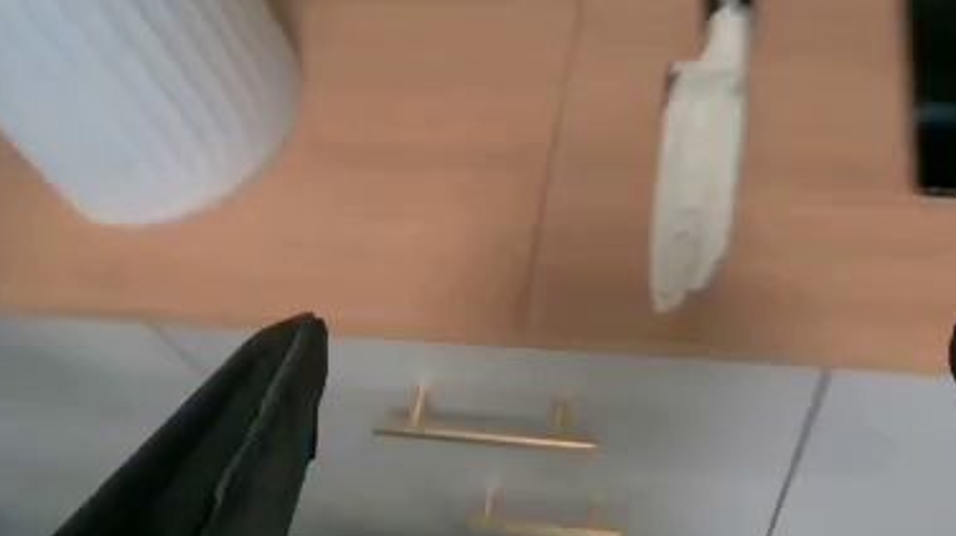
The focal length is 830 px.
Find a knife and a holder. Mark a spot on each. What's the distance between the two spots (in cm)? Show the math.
Knife: at (700, 128), depth ~ 43.2 cm
Holder: at (64, 39), depth ~ 34.5 cm
Gap across the image ~ 27.9 cm
Depth gap = 43.2 - 34.5 = 8.7 cm
Straight-line distance = sqrt(gap across the image**2 + depth gap**2) = sqrt(27.9**2 + 8.7**2) = 29.2 cm
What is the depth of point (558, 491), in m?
0.699
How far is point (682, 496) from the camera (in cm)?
67.5
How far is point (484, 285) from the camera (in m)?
0.422
